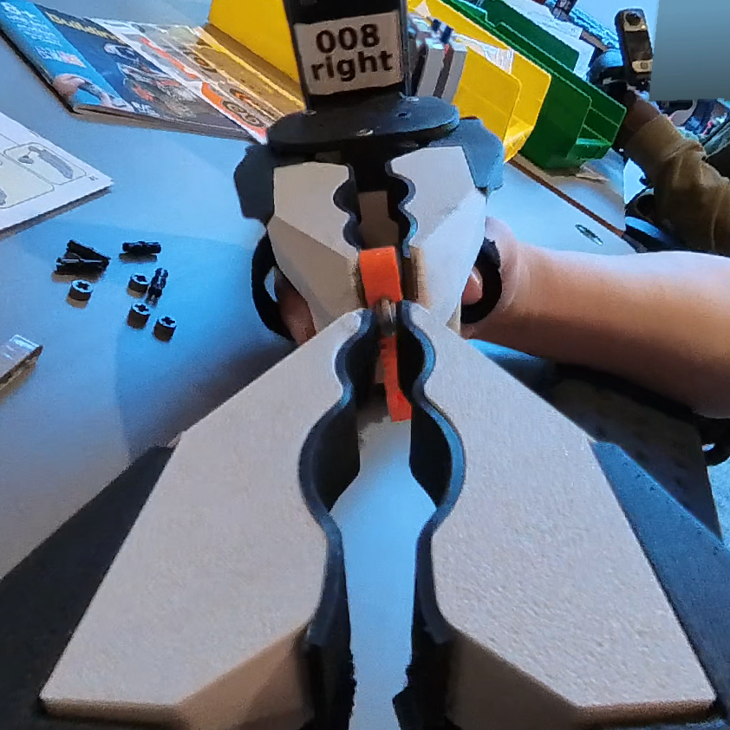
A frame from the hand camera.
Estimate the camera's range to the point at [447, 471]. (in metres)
Looks like 0.096 metres.

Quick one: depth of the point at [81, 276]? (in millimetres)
Roughly 272 millimetres from the viewpoint.

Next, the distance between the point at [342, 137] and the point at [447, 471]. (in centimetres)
The distance is about 17.8 centimetres.

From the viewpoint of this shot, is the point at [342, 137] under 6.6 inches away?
no

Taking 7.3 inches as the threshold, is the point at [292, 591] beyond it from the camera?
no

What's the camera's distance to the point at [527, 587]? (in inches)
That's 2.9 inches.

